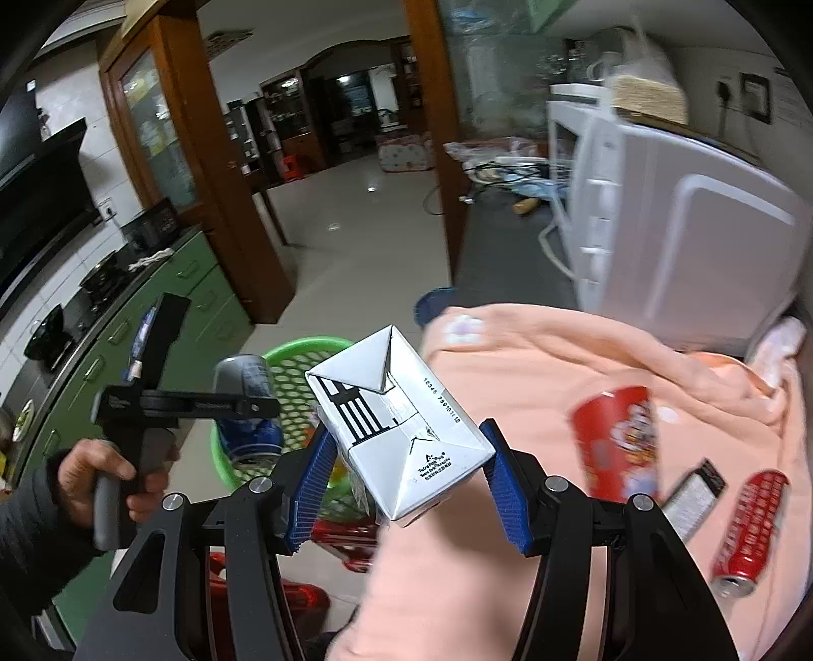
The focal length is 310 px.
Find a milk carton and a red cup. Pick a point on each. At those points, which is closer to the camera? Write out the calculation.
Milk carton: pixel (402, 427), depth ≈ 10.4 cm
Red cup: pixel (615, 443), depth ≈ 17.9 cm
Comparison: 10.4 < 17.9
Closer: milk carton
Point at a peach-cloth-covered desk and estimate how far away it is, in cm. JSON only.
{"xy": [534, 382], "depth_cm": 30.3}
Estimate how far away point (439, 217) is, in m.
2.395
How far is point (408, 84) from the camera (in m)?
3.513
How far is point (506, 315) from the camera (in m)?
0.336
